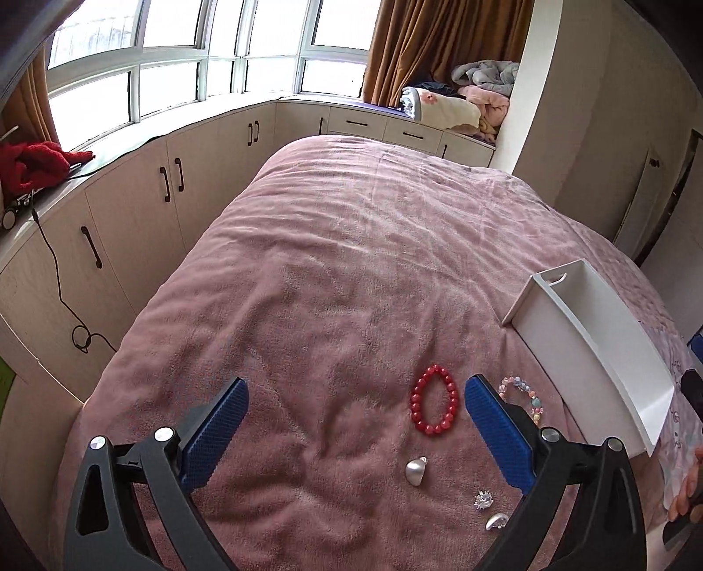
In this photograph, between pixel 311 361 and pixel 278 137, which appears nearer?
pixel 311 361

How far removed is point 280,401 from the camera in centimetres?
22.6

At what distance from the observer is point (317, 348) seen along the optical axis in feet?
0.881

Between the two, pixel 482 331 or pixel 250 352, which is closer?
pixel 250 352

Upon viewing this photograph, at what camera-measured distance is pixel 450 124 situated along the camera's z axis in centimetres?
132.7

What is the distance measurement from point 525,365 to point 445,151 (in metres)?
1.627

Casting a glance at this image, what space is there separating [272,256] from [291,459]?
9.77 inches

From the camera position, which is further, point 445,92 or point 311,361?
point 445,92

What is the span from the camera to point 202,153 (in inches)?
32.15

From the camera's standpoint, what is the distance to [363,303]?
12.57 inches

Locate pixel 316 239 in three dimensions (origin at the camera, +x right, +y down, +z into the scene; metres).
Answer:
(-0.054, -0.090, 0.372)

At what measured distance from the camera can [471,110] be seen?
1246mm

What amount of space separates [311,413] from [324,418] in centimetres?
1.2

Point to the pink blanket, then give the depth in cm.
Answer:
(334, 272), 34.0 cm

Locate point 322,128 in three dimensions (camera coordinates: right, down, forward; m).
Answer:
(-0.201, -1.108, 1.445)

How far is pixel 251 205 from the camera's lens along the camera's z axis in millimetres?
427

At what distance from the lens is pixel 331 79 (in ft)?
5.446

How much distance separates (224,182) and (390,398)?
1.235 metres

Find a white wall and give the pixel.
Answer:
(590, 157)
